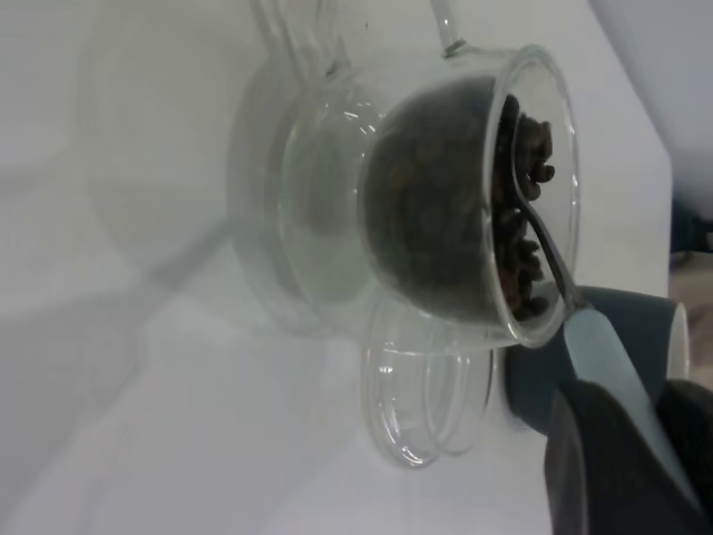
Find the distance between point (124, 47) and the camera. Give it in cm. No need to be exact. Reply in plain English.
Maybe 17 cm.
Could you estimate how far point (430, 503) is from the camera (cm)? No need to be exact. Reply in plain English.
33 cm.
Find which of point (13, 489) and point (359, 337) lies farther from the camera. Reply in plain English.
Point (359, 337) is the more distant one.
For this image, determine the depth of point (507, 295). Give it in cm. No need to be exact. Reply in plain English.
That's 21 cm.
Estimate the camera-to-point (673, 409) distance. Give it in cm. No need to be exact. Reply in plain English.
Approximately 11 cm.
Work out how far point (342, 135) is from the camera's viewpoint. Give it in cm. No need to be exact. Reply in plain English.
It's 25 cm away.
